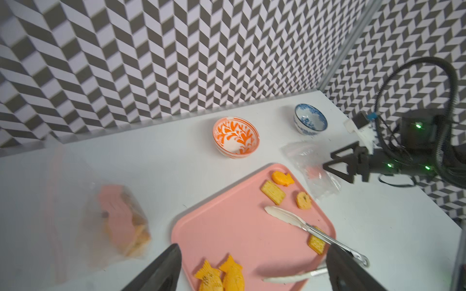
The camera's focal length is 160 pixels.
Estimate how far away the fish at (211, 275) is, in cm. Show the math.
Actual size ≈ 3.7 cm
Endpoints: (197, 278), (220, 274)
Apparent size = √((220 - 197)² + (278 - 274)²) = 23 px
Distance = focal length × actual size / apparent size = 160 × 3.7 / 23 = 25.7 cm
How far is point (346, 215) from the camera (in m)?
0.434
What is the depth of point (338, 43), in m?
0.645
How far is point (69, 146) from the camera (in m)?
0.341
